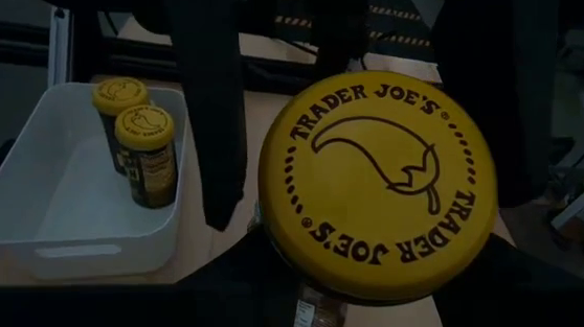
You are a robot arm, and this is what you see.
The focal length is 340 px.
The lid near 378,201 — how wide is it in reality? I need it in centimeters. roughly 5 centimeters
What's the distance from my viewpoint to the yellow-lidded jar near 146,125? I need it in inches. roughly 12 inches
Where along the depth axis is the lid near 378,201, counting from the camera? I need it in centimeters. roughly 7 centimeters
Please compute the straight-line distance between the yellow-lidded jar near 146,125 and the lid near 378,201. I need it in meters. roughly 0.31 meters
